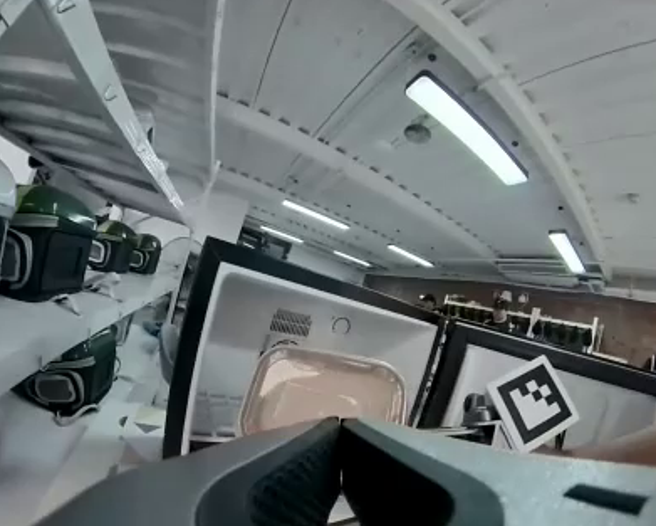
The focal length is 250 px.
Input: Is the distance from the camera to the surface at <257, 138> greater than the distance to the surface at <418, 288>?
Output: Nope
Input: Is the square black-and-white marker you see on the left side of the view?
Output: No, the black-and-white marker is on the right side.
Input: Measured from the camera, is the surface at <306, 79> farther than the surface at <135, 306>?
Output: Yep
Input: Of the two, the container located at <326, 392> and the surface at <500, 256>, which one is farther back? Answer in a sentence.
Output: It would be the surface at <500, 256>.
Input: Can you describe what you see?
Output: I see a white room with lit ceiling lights, green and black items on shelves to the left, and a dark-framed white appliance or box ahead with a shiny beige tray in front of it, beyond my gripper.
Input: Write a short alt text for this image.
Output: A gripper's view of a shiny tray in a dark-framed white compartment beneath a white ceiling with bright lights.
